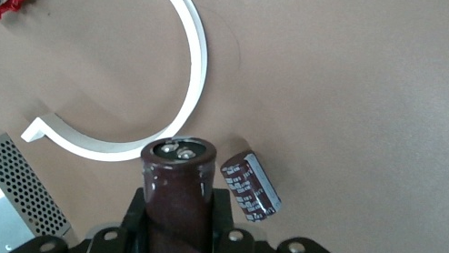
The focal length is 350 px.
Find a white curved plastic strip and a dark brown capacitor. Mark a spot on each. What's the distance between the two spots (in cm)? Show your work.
White curved plastic strip: pixel (50, 126), depth ≈ 28.9 cm
Dark brown capacitor: pixel (179, 165), depth ≈ 12.7 cm
Gap across the image ≈ 11.7 cm
Depth gap = 28.9 - 12.7 = 16.2 cm
Distance = sqrt(gap across the image^2 + depth gap^2) = sqrt(11.7^2 + 16.2^2) = 20.0 cm
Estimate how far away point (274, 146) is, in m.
0.28
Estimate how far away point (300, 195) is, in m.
0.28
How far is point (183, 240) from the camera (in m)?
0.13
